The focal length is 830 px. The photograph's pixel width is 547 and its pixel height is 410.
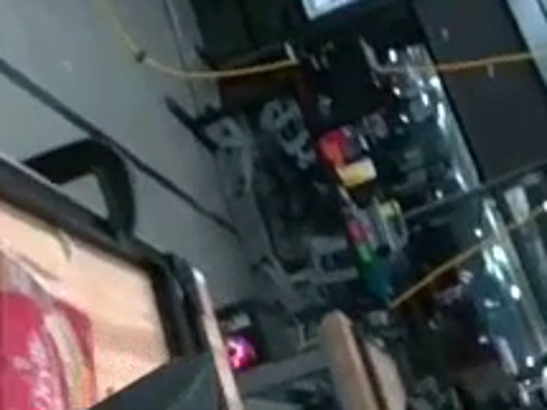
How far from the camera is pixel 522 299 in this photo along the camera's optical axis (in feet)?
13.576

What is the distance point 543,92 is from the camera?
14.166 ft

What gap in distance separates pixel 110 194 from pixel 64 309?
0.183 m

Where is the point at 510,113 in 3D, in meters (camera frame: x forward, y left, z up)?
(4.310, -1.254, 0.481)

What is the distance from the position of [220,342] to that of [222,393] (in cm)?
11.4

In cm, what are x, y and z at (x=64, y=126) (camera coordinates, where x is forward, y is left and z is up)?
(314.4, 77.3, 29.1)

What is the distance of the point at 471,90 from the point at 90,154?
12.685 ft

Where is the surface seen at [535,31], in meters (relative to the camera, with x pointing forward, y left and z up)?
(4.391, -1.413, 0.928)

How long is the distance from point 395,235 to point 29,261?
143.37 inches

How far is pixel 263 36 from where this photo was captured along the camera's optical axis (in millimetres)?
4816

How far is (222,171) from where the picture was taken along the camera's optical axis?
16.225 feet

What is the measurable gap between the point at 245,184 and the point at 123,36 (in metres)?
1.105

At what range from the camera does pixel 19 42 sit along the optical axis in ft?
9.759

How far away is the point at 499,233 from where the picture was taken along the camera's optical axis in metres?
4.188

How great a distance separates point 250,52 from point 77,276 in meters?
4.333

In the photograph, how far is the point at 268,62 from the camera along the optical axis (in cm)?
473.6

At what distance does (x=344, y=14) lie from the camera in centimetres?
434.7

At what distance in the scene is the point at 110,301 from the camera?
70.0 cm
